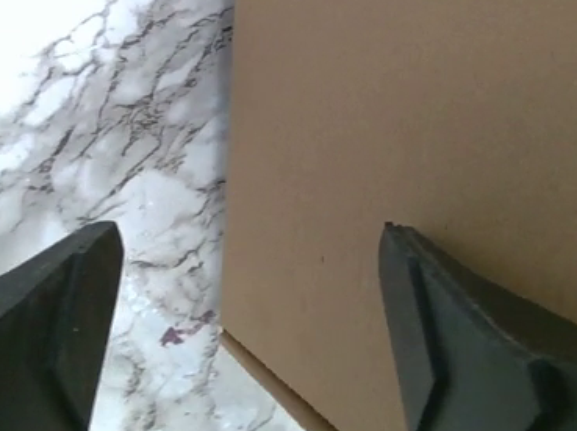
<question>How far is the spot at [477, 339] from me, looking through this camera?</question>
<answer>8.3 centimetres</answer>
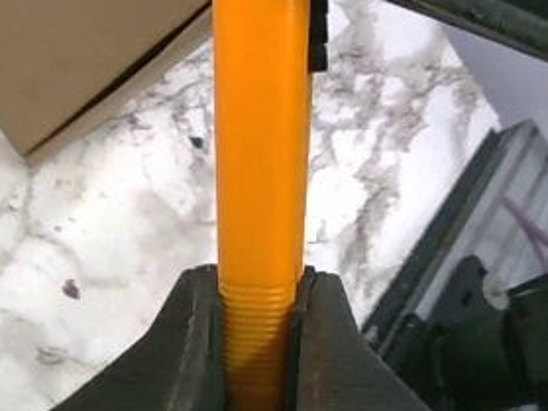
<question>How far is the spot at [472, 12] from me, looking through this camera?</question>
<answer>10.0 centimetres</answer>
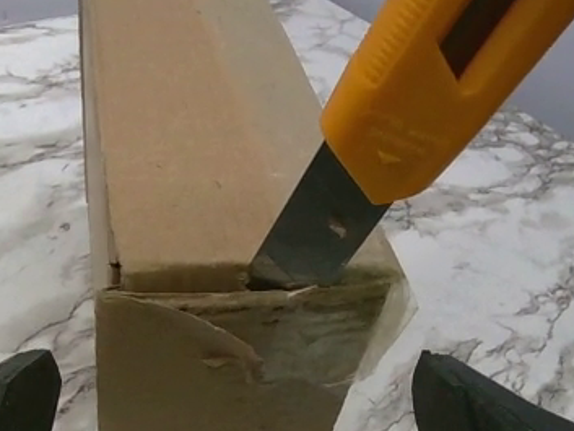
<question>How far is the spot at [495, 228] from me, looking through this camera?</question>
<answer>48.1 centimetres</answer>
